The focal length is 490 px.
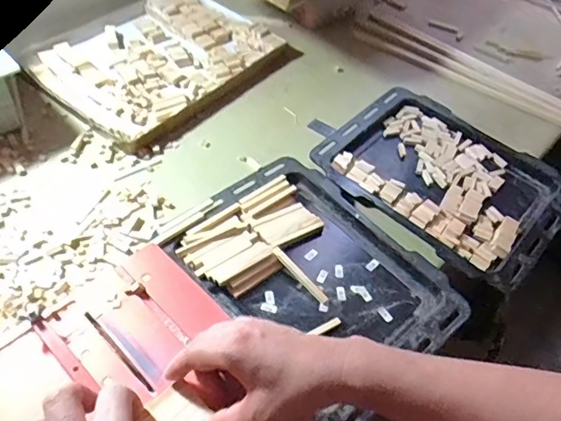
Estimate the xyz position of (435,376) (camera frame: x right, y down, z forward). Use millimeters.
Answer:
(110, 118, 345)

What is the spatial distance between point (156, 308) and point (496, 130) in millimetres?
757

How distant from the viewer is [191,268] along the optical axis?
24.20 inches

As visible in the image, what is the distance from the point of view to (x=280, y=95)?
88.3 centimetres

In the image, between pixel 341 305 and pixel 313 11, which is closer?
pixel 341 305

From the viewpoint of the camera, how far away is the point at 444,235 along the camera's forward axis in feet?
2.215

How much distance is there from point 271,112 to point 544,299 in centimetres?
98.6

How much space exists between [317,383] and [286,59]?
72.8cm

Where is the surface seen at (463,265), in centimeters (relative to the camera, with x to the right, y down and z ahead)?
(24.3, 7.3, 64.5)

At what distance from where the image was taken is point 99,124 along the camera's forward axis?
77.3 centimetres

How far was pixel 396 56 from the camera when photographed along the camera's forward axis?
100.4cm

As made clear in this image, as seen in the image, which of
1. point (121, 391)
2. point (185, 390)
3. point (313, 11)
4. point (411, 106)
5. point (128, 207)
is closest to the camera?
point (121, 391)

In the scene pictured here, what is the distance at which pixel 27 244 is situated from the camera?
0.640 meters

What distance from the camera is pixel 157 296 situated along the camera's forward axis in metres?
0.475

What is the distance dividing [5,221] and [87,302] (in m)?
0.283

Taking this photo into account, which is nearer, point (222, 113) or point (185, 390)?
point (185, 390)

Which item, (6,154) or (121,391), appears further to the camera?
(6,154)

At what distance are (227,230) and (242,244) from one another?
2.9cm

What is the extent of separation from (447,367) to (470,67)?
76.5 cm

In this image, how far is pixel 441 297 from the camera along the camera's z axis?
24.08 inches

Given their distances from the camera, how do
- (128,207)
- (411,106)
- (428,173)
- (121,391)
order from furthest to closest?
(411,106) > (428,173) > (128,207) > (121,391)

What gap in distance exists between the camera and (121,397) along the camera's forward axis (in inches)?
13.94

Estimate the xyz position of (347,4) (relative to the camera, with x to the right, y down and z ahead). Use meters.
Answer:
(0.145, -0.448, 1.056)
